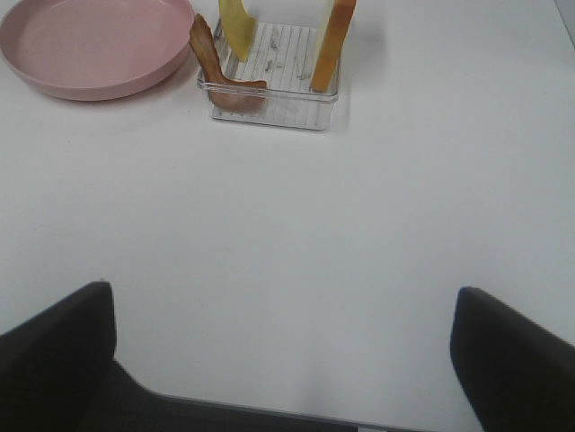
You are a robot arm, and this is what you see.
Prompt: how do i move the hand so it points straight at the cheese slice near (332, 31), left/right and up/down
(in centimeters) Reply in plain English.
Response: Approximately 5 centimeters right and 7 centimeters up.

